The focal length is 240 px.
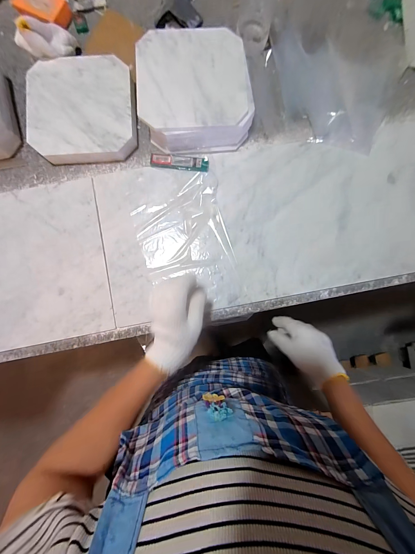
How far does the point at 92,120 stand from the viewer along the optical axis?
0.460 metres

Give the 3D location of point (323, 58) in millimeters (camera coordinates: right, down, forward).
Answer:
(250, -471, 517)

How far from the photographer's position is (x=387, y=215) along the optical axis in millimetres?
470

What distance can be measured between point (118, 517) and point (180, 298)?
9.31 inches

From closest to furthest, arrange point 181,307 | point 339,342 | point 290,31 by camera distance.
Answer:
1. point 181,307
2. point 290,31
3. point 339,342

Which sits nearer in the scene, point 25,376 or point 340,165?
point 340,165

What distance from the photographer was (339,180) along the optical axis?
478 mm

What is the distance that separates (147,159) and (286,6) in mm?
478

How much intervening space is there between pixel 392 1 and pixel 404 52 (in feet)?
0.417

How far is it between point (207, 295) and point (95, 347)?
1.033 m

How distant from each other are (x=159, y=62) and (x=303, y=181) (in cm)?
34.6

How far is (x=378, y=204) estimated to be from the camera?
0.474 meters

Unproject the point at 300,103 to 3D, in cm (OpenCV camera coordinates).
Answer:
(19.8, -36.7, 50.7)

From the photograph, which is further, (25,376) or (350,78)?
(25,376)

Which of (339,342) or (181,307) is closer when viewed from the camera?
(181,307)

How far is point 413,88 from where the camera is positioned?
0.522 metres

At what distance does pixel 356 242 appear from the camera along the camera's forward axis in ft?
1.551

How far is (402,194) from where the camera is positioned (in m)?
0.483

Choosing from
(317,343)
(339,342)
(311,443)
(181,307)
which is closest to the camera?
(311,443)

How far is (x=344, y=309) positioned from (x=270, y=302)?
104.2 cm

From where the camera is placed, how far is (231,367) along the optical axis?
2.210 ft

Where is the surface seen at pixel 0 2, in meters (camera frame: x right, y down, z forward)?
(-0.461, -0.611, 0.534)

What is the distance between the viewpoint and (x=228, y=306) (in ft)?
1.511
